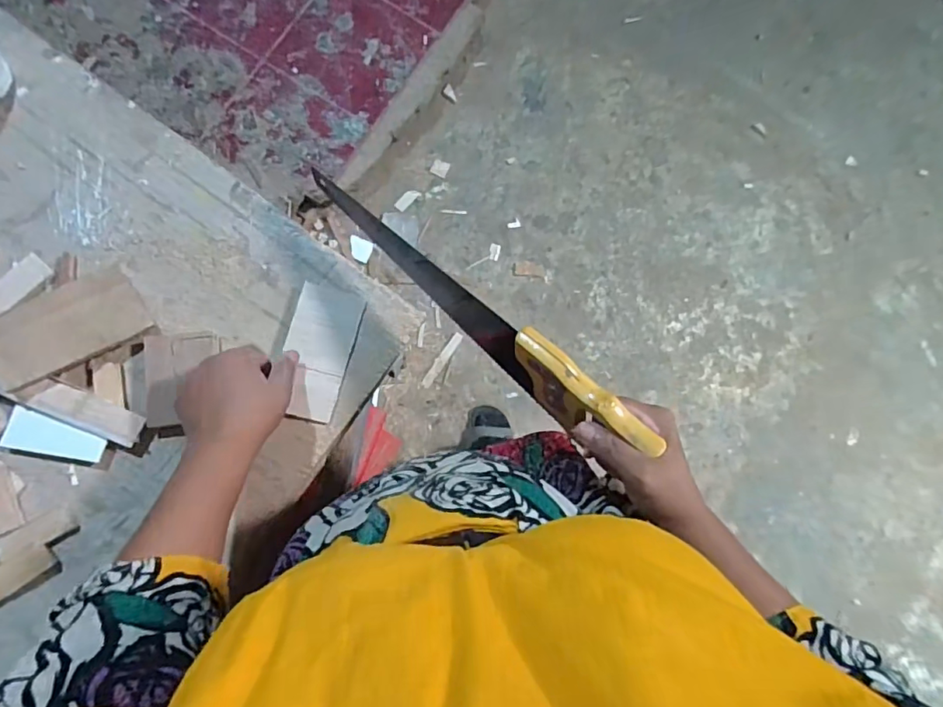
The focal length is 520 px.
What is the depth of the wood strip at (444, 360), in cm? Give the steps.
Edges: (461, 333), (422, 387)
Physical size: about 16.3 cm
Apparent size = sqrt((461 - 422)^2 + (387 - 333)^2) = 67 px
Distance from the camera = focal length * physical size / apparent size = 520 * 16.3 / 67 = 126.5 cm
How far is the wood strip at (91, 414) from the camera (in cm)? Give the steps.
Edges: (32, 395), (139, 440)
Physical size: about 10.9 cm
Apparent size = sqrt((139 - 32)^2 + (440 - 395)^2) = 116 px
Distance from the camera = focal length * physical size / apparent size = 520 * 10.9 / 116 = 48.9 cm
